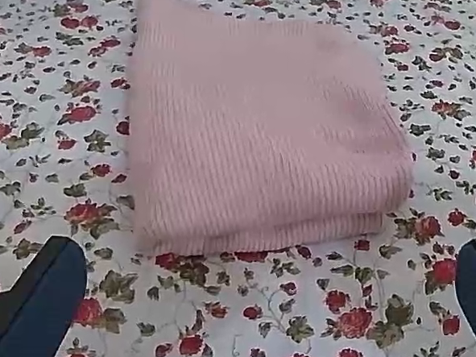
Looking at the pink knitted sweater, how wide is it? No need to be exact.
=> 182 millimetres
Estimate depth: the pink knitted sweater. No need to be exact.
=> 308 millimetres
